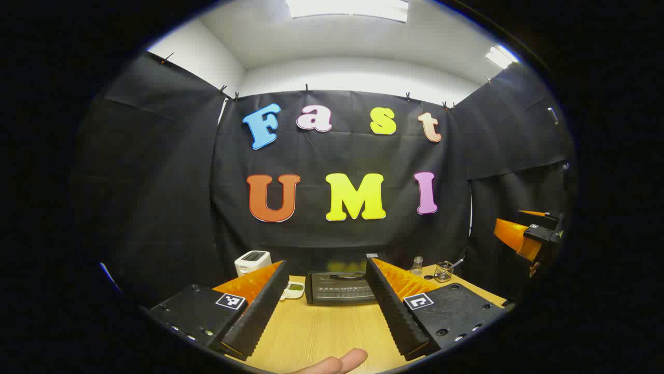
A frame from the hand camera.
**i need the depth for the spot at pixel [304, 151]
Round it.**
36 inches

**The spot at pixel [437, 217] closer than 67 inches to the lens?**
Yes

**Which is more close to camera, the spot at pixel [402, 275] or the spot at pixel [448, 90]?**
The spot at pixel [402, 275]

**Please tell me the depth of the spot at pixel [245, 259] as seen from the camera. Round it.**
23 inches

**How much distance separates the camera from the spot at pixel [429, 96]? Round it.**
39 inches

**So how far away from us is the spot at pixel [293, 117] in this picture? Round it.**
37 inches

